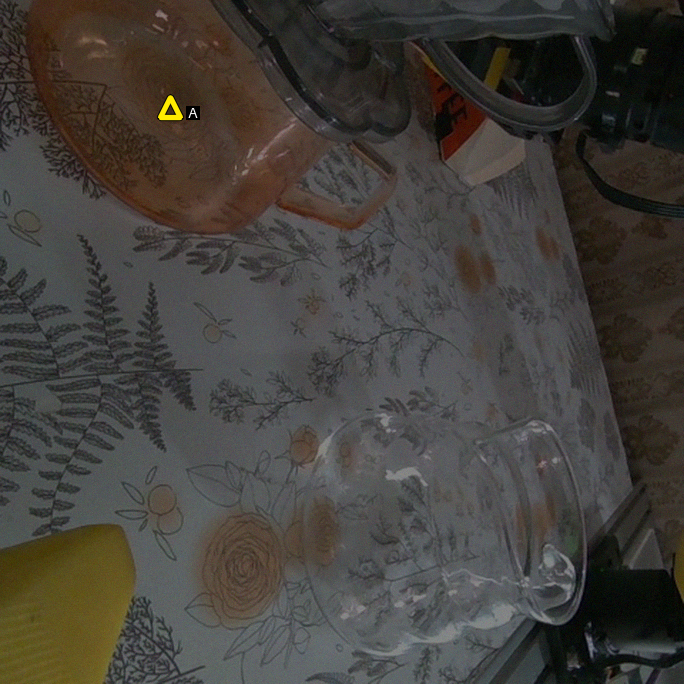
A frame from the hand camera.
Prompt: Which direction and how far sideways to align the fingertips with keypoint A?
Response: 0.096 m to the left

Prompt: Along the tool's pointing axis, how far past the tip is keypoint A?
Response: 0.180 m

